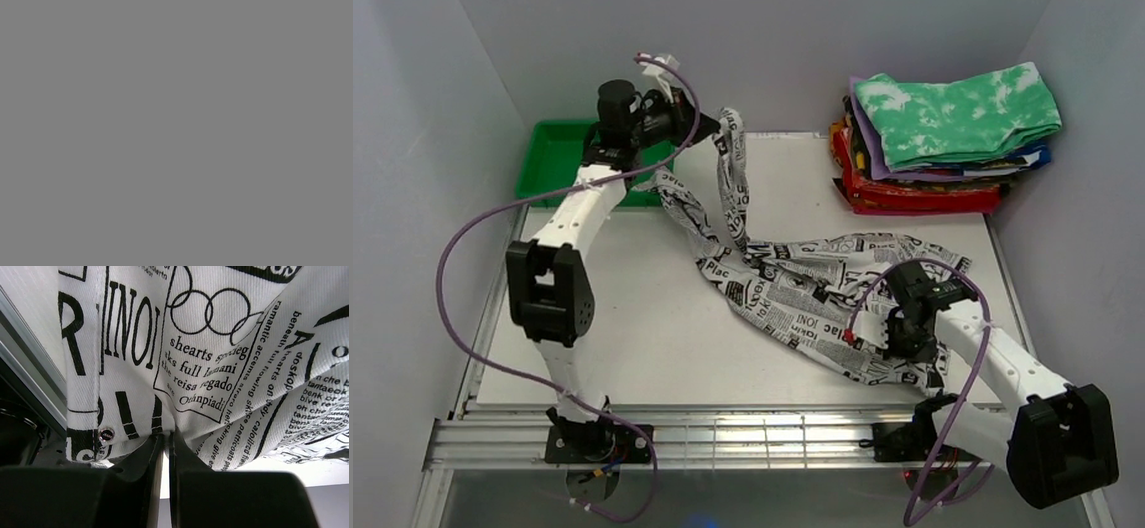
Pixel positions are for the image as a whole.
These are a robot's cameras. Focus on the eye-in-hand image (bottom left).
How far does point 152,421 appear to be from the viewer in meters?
0.122

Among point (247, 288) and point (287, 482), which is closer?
point (287, 482)

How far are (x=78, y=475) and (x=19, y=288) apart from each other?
129mm

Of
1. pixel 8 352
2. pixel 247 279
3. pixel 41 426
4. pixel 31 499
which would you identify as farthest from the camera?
pixel 41 426

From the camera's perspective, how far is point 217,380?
130mm

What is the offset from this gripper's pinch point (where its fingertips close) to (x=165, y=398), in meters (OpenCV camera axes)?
(0.002, -0.016, -0.020)

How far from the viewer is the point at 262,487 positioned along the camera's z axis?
27 millimetres

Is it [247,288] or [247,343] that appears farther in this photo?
[247,343]

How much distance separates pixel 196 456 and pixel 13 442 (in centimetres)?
14.8

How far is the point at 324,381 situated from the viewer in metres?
0.118

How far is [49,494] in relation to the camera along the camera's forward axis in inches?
1.07

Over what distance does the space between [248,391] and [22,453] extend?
0.566ft

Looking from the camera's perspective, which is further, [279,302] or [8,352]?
[8,352]

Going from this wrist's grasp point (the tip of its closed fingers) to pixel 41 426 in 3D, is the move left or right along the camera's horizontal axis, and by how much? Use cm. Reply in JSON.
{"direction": "left", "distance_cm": 10.9}

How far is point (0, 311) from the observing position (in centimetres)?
12.3

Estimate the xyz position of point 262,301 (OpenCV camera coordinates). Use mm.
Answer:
(44, -45, 97)

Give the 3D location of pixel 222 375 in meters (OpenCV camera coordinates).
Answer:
(0.032, -0.013, 0.129)

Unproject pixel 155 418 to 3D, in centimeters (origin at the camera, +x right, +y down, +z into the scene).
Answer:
(-1.0, 1.3, 12.3)

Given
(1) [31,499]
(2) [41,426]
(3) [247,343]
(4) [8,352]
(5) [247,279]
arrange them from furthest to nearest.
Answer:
1. (2) [41,426]
2. (4) [8,352]
3. (3) [247,343]
4. (5) [247,279]
5. (1) [31,499]

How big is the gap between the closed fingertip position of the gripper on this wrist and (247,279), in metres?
0.099

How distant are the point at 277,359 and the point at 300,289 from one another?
3.7 cm

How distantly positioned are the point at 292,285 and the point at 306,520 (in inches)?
4.09

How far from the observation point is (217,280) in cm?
9.6

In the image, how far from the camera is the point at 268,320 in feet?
0.343

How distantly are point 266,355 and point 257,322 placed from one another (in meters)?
0.021

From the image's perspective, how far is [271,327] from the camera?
0.350 ft
